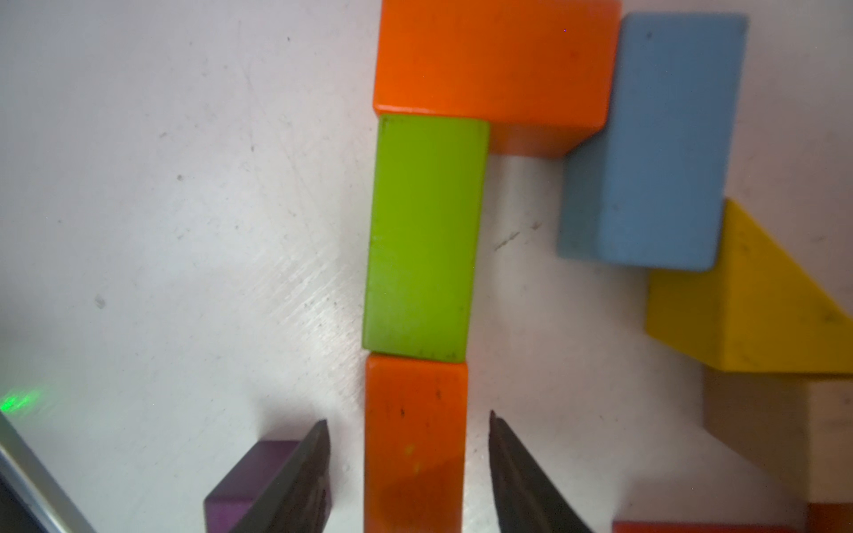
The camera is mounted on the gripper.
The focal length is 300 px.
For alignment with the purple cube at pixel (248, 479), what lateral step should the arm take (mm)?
Left by 57 millimeters
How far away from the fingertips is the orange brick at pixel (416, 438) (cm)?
1 centimeter
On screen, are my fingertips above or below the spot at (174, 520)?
Above
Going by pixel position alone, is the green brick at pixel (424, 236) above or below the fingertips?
Above
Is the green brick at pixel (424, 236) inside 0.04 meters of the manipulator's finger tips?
No
